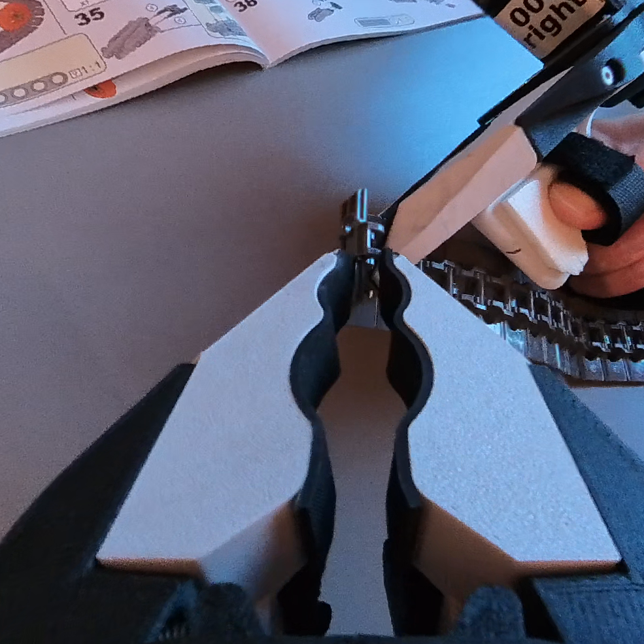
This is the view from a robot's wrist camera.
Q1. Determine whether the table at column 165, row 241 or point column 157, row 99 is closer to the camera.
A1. the table at column 165, row 241

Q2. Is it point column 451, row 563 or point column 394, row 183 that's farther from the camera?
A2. point column 394, row 183

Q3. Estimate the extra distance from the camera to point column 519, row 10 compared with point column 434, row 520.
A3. about 155 mm

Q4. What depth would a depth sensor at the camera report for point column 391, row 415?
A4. about 196 mm

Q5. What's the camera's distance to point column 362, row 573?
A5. about 167 mm

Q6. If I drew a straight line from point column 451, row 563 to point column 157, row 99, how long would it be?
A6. about 247 mm

